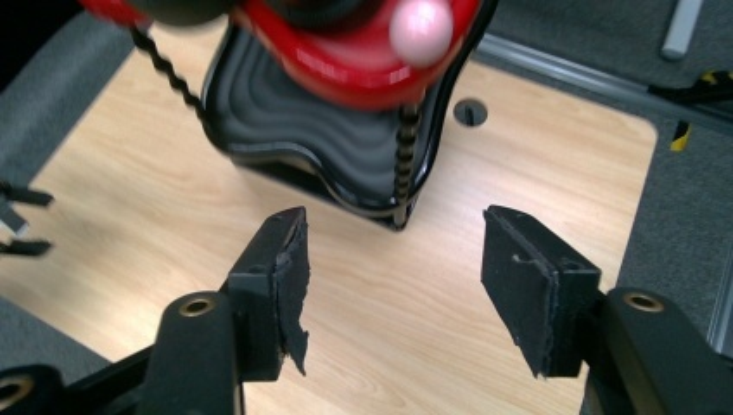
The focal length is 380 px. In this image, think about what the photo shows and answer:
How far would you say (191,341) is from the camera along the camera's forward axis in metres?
0.057

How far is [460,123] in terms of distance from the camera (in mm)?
522

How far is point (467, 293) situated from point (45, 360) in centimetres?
132.1

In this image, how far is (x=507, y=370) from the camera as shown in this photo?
42.9cm

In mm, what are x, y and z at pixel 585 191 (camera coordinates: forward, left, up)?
(480, -282, 21)

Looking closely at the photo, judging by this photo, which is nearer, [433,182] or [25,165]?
[433,182]

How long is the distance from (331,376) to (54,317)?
37.3 cm

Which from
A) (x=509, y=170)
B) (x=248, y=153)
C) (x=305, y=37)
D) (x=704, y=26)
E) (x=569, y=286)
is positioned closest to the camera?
(x=569, y=286)

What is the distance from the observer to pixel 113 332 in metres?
0.475

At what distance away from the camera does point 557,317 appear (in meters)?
0.069

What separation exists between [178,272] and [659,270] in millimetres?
1267

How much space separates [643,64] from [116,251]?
1.547m

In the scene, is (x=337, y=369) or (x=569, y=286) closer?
(x=569, y=286)

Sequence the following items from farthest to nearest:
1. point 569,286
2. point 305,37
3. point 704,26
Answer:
point 704,26 > point 305,37 > point 569,286

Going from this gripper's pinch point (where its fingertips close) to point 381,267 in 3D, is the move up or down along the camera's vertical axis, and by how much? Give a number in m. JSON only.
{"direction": "down", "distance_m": 0.069}

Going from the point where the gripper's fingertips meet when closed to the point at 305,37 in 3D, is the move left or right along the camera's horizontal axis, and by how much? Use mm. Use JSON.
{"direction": "left", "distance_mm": 42}

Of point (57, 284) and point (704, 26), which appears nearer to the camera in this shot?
point (57, 284)

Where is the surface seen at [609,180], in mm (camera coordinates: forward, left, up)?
(482, -314, 34)

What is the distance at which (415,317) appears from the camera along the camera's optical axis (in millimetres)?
455

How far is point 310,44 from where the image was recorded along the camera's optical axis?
0.203 m

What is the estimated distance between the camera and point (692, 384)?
0.048m

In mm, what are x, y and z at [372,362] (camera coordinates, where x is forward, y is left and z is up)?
(443, -8, -183)

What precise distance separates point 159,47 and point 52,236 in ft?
1.072

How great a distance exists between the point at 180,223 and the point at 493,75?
19.23 inches

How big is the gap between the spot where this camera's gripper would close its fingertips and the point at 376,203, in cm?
26.9

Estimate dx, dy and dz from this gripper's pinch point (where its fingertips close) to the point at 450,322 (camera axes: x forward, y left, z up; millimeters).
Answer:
(337, -92, -132)

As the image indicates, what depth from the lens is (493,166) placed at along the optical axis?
50.0 cm
